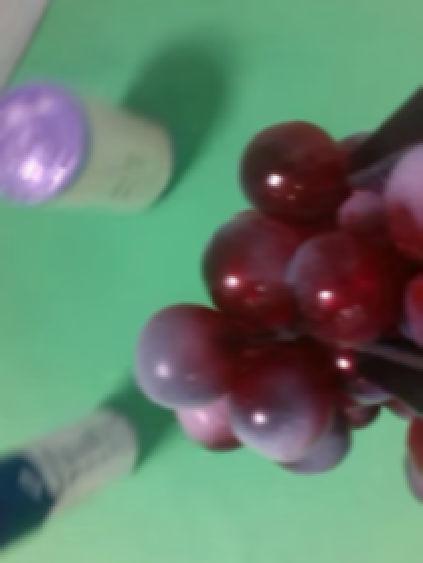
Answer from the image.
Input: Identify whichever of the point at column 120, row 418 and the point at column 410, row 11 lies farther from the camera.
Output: the point at column 120, row 418
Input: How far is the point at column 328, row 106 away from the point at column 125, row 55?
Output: approx. 14.5 centimeters
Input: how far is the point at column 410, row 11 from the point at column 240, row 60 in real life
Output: approx. 10.3 centimeters
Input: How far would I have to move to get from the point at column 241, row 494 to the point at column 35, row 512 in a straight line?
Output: approx. 13.5 centimeters
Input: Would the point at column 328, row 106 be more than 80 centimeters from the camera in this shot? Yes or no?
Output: no
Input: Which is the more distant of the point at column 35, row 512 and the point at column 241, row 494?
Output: the point at column 241, row 494
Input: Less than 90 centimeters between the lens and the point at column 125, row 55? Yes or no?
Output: yes
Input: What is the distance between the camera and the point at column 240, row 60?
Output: approx. 44.2 centimeters
